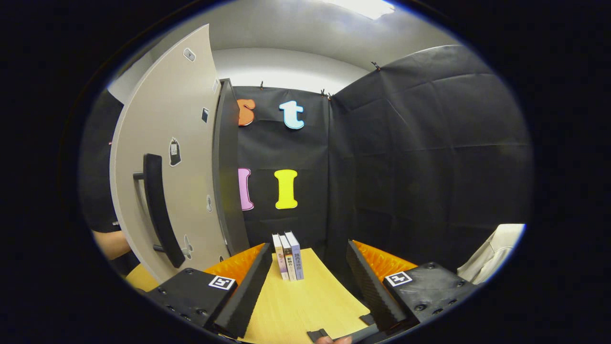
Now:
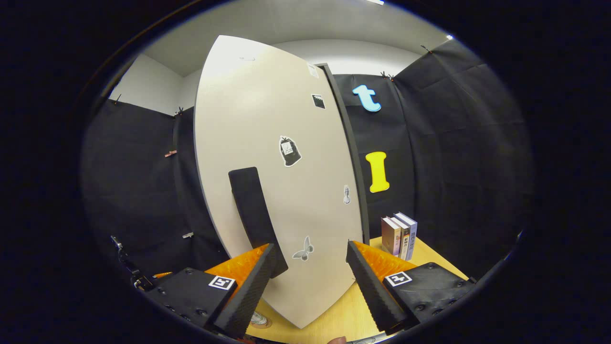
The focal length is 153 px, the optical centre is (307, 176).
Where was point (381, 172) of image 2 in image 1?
[289, 190]
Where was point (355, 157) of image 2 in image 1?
[215, 172]
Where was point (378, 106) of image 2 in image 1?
[301, 124]
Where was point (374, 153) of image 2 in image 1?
[284, 171]
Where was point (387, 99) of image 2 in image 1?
[316, 118]
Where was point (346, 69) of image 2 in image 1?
[286, 83]
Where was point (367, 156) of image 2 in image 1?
[276, 173]
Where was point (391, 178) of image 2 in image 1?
[300, 197]
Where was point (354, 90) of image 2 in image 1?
[281, 105]
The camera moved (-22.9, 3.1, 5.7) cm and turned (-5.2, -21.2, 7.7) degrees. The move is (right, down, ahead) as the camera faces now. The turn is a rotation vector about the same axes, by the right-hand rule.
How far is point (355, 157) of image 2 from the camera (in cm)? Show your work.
In image 1: (215, 172)
Lens distortion: too large to triangulate
Depth ≈ 38.1 cm
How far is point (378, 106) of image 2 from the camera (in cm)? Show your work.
In image 1: (301, 124)
Lens distortion: too large to triangulate
Depth ≈ 90.2 cm
